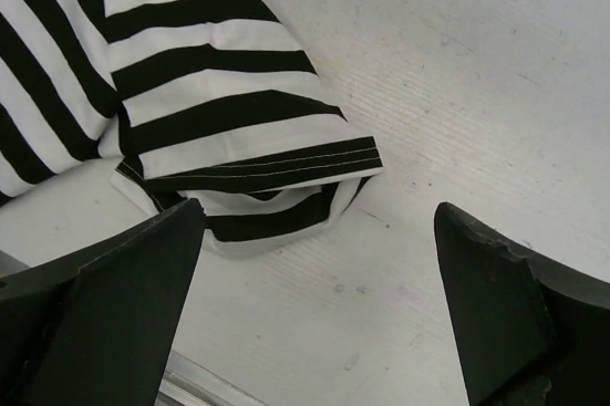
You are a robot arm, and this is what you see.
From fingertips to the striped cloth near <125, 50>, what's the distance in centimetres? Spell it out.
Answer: Twenty-one centimetres.
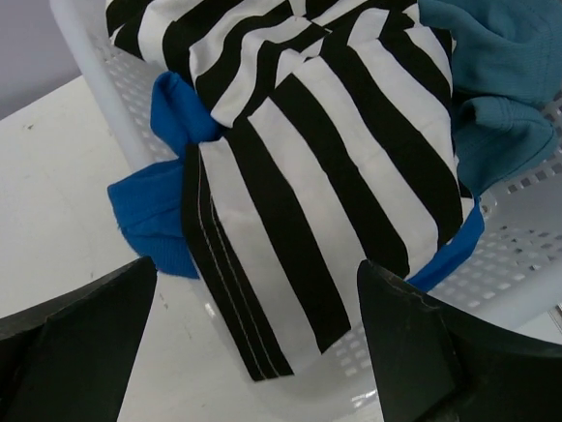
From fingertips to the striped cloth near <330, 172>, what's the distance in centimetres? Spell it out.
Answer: Seven centimetres.
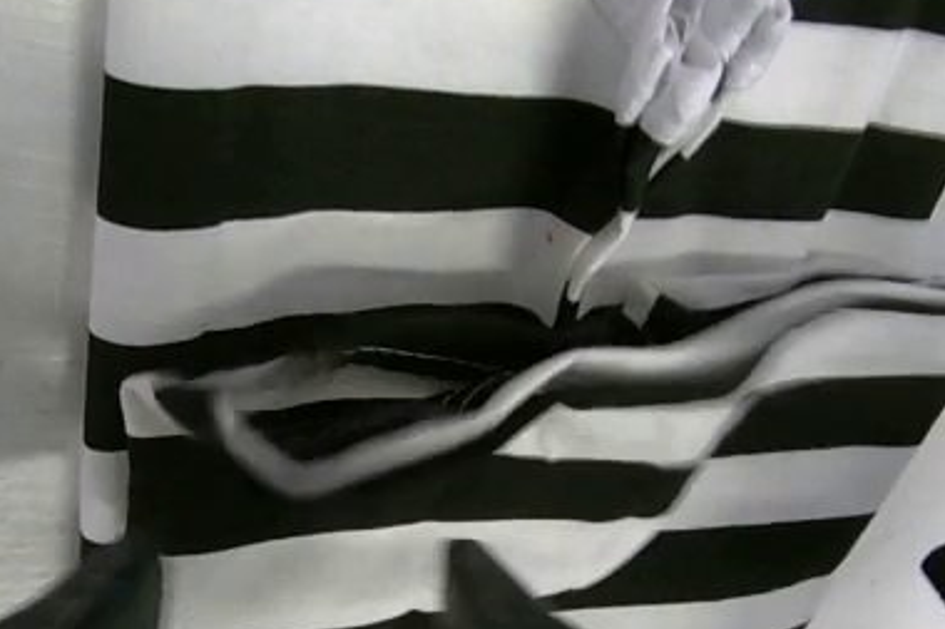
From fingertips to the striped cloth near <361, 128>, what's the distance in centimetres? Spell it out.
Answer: Seven centimetres.
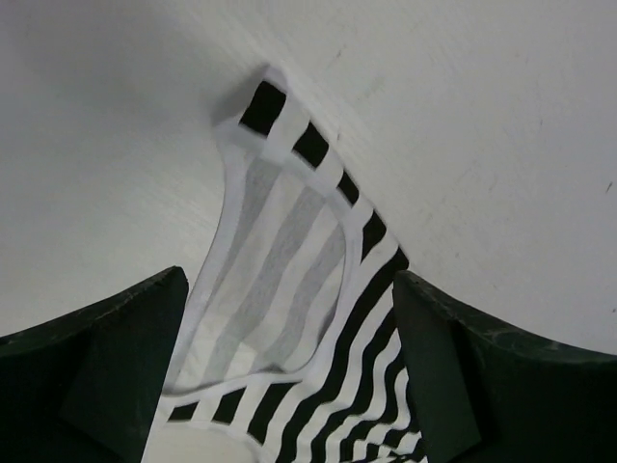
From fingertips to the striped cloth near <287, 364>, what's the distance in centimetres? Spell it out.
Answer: Twenty-one centimetres.
